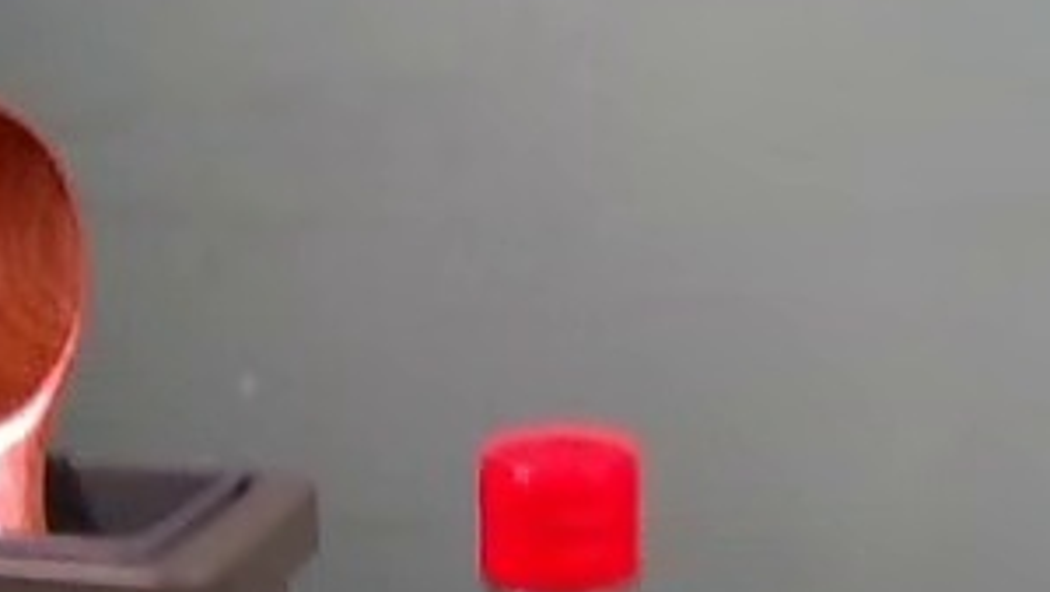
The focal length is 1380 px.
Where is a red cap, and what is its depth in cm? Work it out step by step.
Location: (561, 485)
Edges: (481, 511), (638, 511)
Size in the image = 638 - 481 = 157 px
Real size ≈ 2.7 cm
Distance = focal length · real size / size in the image = 1380 · 2.7 / 157 = 23.7 cm
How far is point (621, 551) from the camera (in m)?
0.24
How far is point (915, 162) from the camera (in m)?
0.73
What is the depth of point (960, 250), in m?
0.74
